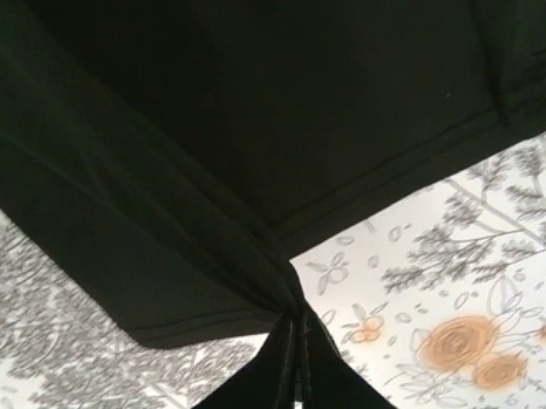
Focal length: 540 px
Need depth of the spot at pixel column 375, row 184 from the camera. -> 18.6 centimetres
Need depth of the spot at pixel column 176, row 224 from the camera. -> 17.7 centimetres
Need depth of the spot at pixel column 405, row 358 from the camera. -> 25.9 centimetres
Need depth of the spot at pixel column 320, row 364 from the camera. -> 9.8 centimetres
Need depth of the spot at pixel column 537, row 394 from the camera. -> 29.6 centimetres
Need depth of the spot at pixel column 290, row 176 from the camera. -> 17.8 centimetres
Is the spot at pixel column 338, row 304 less than 50 centimetres from the camera? Write 1 for yes and 0 for no. -> 1
